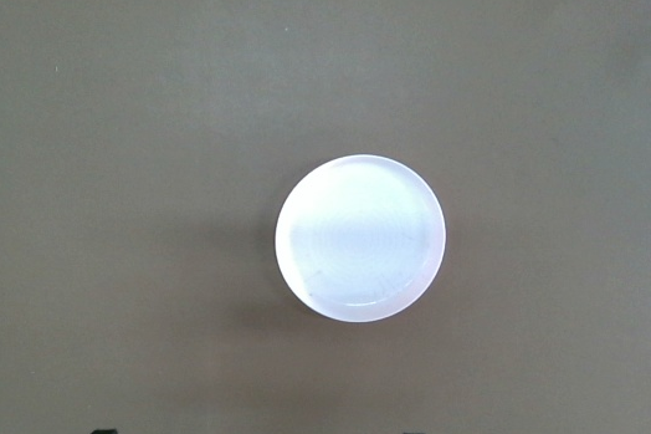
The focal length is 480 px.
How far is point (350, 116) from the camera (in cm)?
50.8
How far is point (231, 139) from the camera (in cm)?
51.4
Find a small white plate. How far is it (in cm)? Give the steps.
Pixel: (360, 224)
Edges: (276, 238), (445, 238)
Apparent span = 445 - 276 = 169 px
True span: about 18.5 cm
Distance from the camera = focal length * true span / apparent span = 480 * 18.5 / 169 = 52.5 cm
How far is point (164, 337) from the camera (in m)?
0.570
